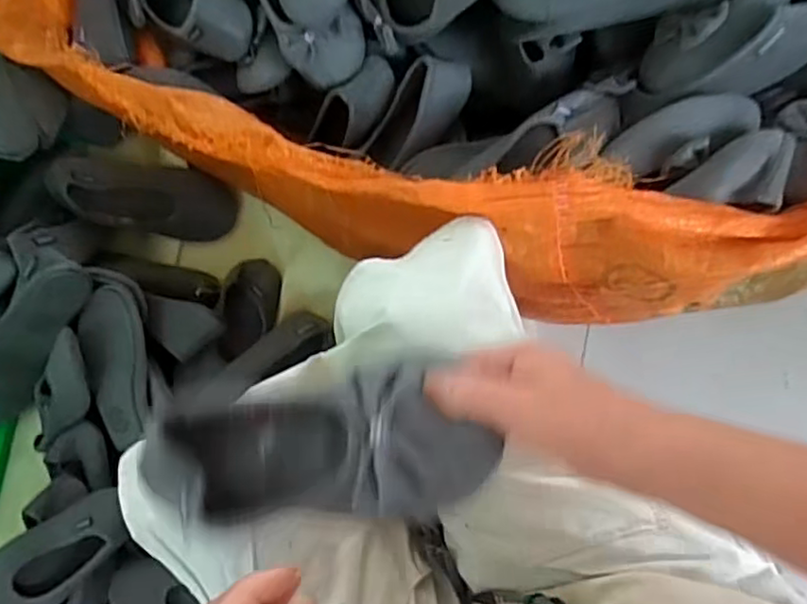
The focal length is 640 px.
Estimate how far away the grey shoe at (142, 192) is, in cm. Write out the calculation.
Edges: (46, 178), (239, 215)
Actual size across the line of sight: about 27.2 cm
Size in the image = sqrt((239 - 46)^2 + (215 - 178)^2) = 197 px
Distance from the camera = focal length * actual size / size in the image = 640 * 27.2 / 197 = 88.4 cm
